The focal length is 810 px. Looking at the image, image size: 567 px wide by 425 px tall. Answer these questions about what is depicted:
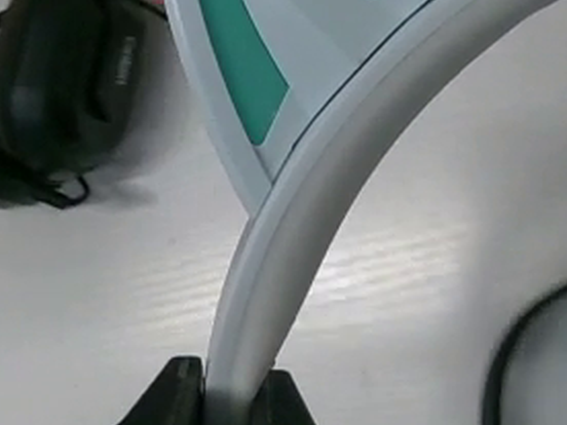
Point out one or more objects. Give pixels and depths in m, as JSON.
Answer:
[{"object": "pale mint headband", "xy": [284, 233], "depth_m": 0.120}, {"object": "cat ear", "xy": [268, 17], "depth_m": 0.120}]

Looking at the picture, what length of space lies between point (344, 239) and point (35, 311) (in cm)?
16.5

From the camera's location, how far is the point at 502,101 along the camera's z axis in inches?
13.56

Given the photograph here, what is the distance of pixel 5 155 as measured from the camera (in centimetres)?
35.0

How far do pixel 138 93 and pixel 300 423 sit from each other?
0.309 m

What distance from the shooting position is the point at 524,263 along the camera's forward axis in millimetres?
337

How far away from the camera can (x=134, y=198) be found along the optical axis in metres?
0.394

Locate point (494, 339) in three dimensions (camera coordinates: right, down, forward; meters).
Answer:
(0.088, 0.054, 0.338)

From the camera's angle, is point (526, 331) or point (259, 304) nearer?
point (259, 304)

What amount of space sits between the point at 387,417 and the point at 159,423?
257 millimetres

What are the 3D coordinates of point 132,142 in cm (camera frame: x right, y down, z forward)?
(-7.4, -3.3, 39.6)

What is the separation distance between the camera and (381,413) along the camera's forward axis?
0.351 metres

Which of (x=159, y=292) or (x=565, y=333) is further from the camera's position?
(x=159, y=292)

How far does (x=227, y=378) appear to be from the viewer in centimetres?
12.7

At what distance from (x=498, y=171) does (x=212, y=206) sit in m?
0.130

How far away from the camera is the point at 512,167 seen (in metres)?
0.341

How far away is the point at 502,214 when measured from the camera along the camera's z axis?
1.120ft

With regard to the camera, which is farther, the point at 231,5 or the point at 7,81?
the point at 7,81
